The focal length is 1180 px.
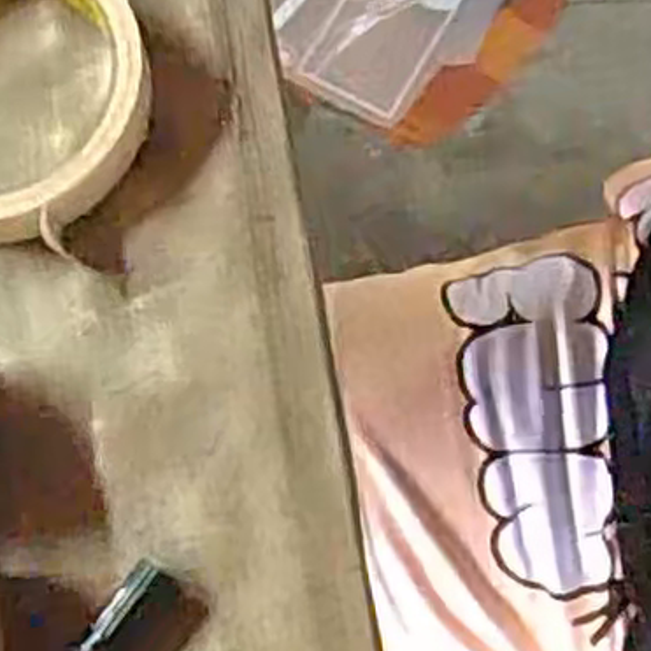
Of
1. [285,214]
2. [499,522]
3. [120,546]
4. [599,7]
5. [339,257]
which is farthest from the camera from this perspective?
[599,7]

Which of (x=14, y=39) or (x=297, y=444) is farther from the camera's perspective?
(x=14, y=39)

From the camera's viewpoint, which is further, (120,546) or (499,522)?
(499,522)

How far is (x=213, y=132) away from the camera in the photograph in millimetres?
347

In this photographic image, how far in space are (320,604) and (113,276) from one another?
0.108 meters

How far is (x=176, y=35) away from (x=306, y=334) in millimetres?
100

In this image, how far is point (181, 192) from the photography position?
1.118 ft

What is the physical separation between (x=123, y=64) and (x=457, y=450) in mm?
244

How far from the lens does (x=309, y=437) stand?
325 millimetres

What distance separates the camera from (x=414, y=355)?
518mm

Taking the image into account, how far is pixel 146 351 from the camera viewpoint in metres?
0.327

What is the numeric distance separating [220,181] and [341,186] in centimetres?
83.4

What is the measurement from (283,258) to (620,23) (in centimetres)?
101.5

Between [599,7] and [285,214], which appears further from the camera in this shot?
[599,7]

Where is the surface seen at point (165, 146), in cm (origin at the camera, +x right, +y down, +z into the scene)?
(-4.7, -5.2, 34.1)

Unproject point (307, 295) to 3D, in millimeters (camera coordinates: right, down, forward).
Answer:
(-5, -9, 339)

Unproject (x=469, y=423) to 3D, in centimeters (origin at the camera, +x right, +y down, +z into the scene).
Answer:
(6.1, 4.2, 50.7)

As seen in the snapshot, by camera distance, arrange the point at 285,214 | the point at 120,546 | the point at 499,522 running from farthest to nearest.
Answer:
the point at 499,522 > the point at 285,214 > the point at 120,546

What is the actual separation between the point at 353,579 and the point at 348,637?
0.015m

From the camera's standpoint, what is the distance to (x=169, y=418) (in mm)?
321

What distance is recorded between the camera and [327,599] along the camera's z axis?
0.315 m

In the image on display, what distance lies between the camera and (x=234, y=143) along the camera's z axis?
1.142 ft

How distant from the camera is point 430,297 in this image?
21.53 inches
